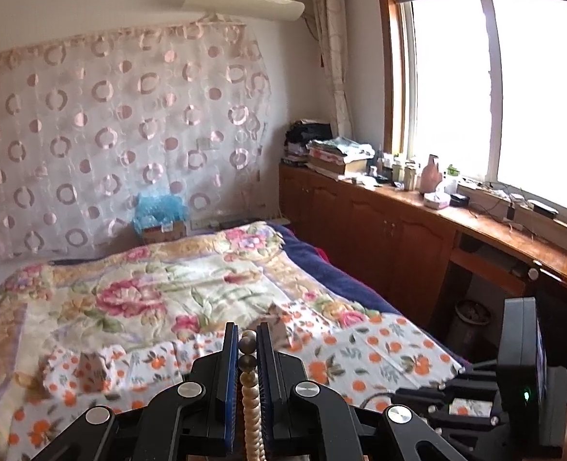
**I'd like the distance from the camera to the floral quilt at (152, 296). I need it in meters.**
1.00 m

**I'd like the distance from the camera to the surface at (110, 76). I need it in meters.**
1.49 m

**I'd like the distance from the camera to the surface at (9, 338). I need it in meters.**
0.60 m

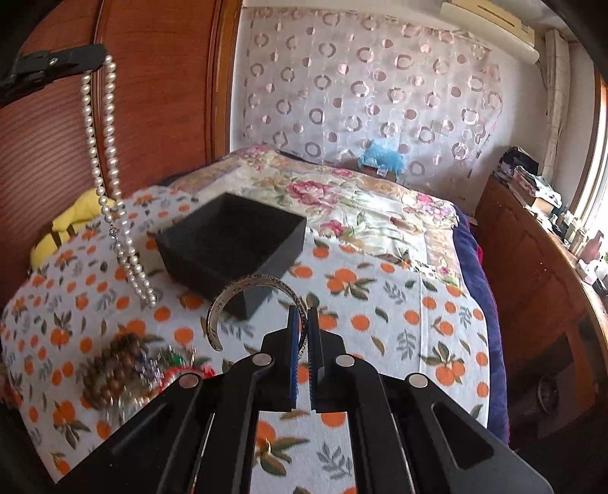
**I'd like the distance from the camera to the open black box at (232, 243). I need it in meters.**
0.30 m

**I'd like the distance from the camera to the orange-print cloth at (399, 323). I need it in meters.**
0.24 m

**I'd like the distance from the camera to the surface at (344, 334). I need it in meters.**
0.22 m

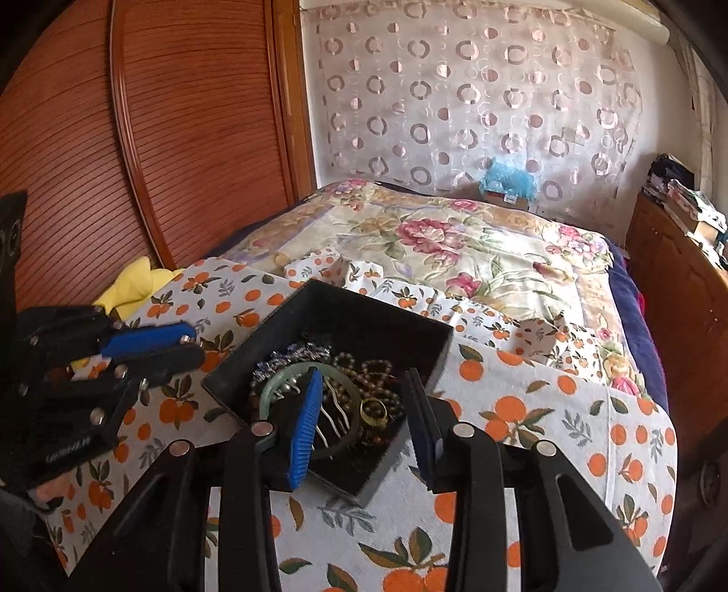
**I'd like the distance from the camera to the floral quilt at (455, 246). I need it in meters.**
0.91 m

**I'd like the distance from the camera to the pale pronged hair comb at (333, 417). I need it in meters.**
0.19 m

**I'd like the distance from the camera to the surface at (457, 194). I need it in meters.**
1.79 m

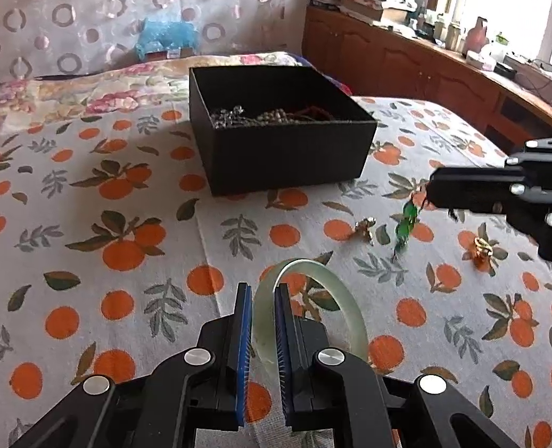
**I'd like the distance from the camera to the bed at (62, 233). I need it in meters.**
0.19 m

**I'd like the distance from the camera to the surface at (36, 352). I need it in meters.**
0.13 m

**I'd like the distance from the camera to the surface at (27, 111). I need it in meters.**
0.85 m

